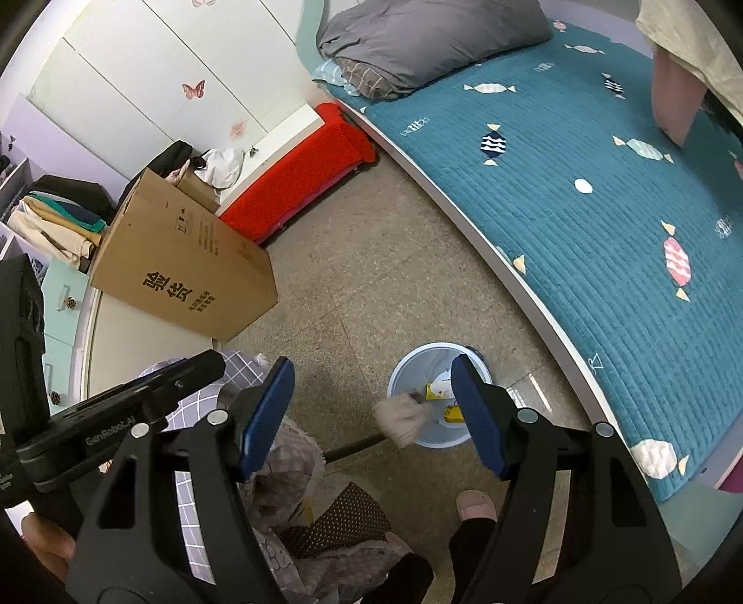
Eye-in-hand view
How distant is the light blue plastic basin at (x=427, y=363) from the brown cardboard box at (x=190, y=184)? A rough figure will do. 1.25 m
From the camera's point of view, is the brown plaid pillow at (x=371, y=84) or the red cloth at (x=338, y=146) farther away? The red cloth
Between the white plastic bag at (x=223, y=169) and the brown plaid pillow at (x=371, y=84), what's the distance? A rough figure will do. 0.83 m
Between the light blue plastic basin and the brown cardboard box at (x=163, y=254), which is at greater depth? The brown cardboard box
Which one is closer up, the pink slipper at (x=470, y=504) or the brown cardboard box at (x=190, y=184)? The pink slipper
